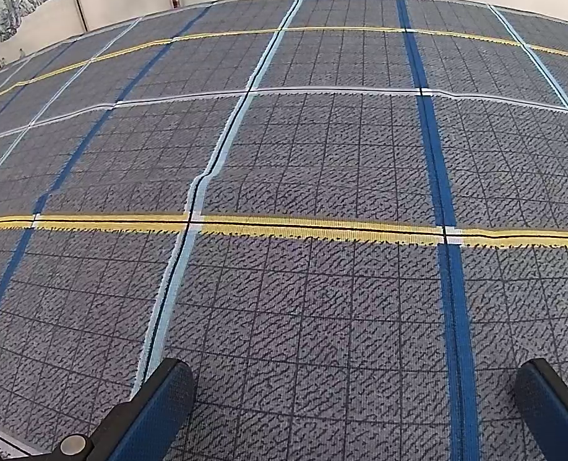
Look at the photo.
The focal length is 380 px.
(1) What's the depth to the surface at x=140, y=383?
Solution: The camera is 11.8 centimeters from the surface at x=140, y=383.
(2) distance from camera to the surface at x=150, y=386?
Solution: 9.3 centimeters or so.
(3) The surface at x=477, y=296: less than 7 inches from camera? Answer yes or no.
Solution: Yes.
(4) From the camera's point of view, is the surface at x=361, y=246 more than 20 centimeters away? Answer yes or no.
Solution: No.
